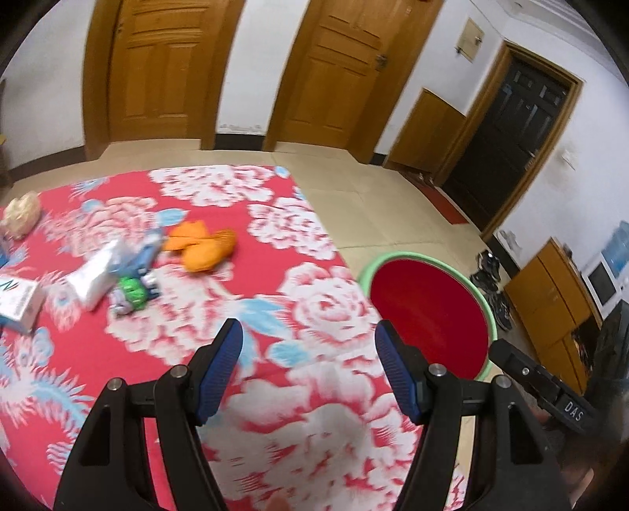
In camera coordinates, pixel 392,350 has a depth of 9 cm.
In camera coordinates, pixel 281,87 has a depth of 127 cm.
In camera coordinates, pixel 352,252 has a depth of 116 cm.
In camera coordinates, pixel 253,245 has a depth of 25 cm.
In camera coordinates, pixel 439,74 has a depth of 141 cm.
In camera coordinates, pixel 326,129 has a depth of 188 cm.
